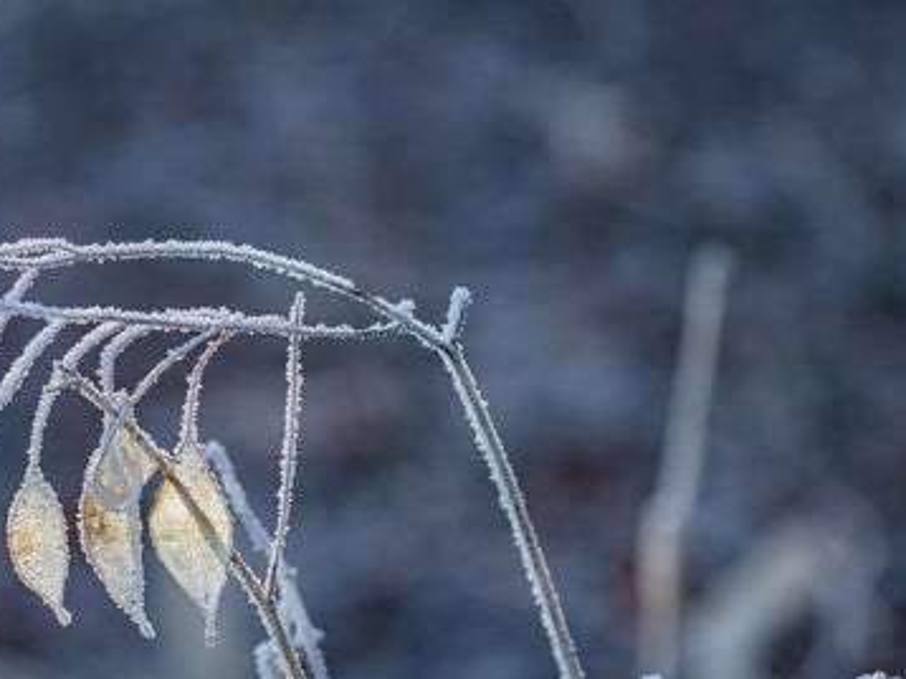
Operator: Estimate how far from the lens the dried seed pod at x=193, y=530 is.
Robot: 18.5 cm.
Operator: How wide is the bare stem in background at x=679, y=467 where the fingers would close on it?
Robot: 0.7 cm.
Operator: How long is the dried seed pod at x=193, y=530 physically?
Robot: 2.0 cm.
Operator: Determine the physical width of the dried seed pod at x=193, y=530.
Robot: 0.8 cm.
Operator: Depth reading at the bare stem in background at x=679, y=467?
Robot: 31.6 cm.
